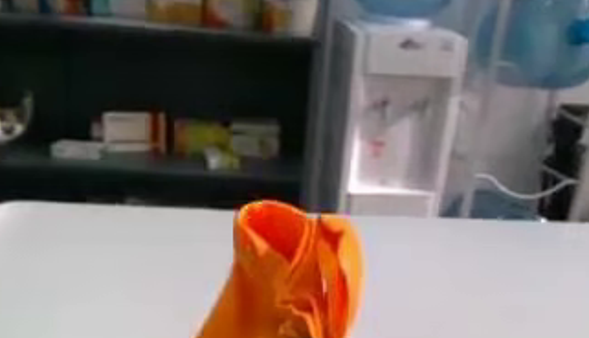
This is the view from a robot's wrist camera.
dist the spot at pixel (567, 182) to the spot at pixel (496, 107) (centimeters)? 33.9cm
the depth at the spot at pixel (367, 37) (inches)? 58.5in
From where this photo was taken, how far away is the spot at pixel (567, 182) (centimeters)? 178.2cm
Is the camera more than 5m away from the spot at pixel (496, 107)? no
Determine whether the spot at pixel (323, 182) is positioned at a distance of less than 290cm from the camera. yes
